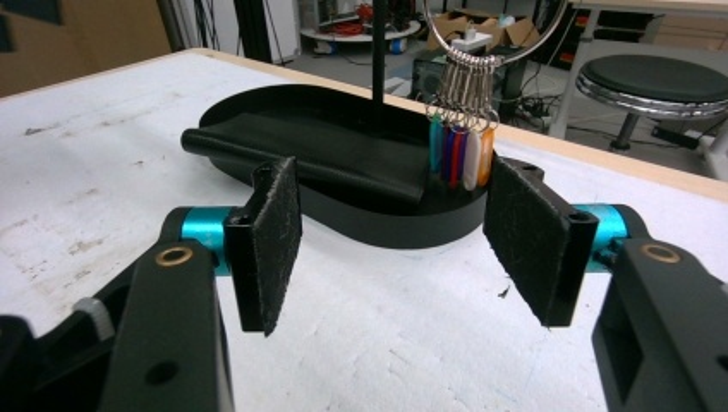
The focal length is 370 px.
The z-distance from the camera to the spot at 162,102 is 47.6 cm.
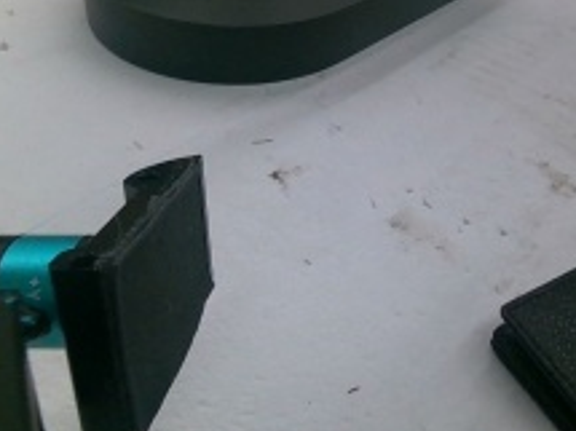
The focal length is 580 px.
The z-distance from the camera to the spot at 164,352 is 8.4 cm.
